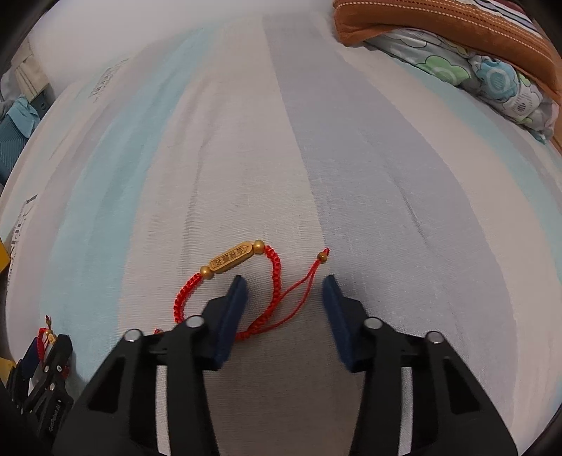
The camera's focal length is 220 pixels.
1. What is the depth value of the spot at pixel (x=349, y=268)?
122 millimetres
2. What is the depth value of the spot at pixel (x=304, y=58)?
308 millimetres
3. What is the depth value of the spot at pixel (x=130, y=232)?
140 millimetres
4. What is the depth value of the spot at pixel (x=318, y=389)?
89 millimetres
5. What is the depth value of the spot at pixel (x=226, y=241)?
133 millimetres
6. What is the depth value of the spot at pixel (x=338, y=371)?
93 millimetres
